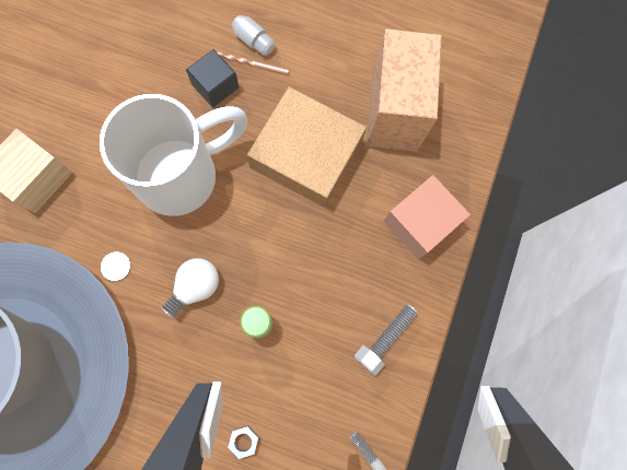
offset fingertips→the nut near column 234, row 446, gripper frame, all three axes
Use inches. 2.7 inches left, 8.1 inches down and 7.5 inches forward, gripper frame.
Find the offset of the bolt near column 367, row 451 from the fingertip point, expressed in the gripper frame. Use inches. I'd say 1.1 inches right, 8.3 inches down and 7.6 inches forward.
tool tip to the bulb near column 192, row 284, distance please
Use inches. Looks like 10.9 inches.
